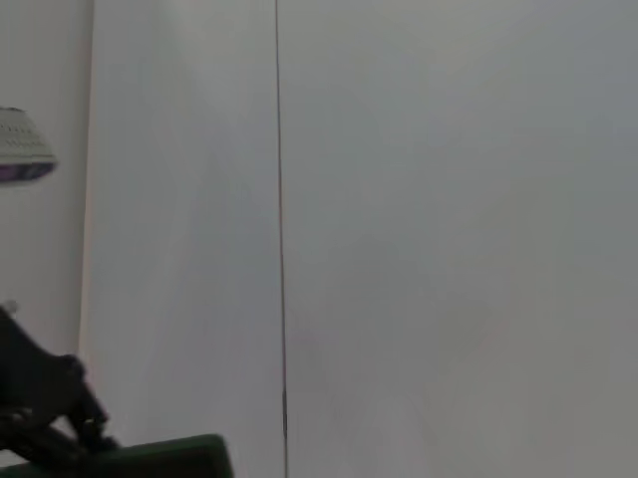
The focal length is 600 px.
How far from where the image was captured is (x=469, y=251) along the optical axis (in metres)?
0.49

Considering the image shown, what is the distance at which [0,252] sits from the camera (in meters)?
0.74

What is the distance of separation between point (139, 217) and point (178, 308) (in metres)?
0.13

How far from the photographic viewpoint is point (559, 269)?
447 mm

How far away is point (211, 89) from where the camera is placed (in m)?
0.67

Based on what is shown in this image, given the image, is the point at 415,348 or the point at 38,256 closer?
the point at 415,348

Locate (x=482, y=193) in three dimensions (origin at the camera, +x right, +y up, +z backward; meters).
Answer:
(0.126, 0.038, -0.483)

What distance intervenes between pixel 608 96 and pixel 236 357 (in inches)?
16.30

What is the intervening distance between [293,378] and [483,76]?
0.32m

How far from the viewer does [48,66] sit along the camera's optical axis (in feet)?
2.59

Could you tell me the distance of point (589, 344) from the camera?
433 millimetres

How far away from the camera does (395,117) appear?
53.3cm

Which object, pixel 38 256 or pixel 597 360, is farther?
pixel 38 256

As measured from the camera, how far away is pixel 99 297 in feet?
2.46

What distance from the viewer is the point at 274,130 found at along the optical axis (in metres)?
0.61

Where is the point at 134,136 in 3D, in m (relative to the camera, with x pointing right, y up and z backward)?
(-0.232, 0.126, -0.736)

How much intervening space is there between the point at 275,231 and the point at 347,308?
11.4cm

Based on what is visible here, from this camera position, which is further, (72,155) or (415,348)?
(72,155)

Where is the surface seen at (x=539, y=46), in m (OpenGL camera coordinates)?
(0.164, 0.150, -0.468)

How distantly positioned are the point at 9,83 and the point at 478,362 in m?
0.65

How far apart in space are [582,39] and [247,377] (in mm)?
426
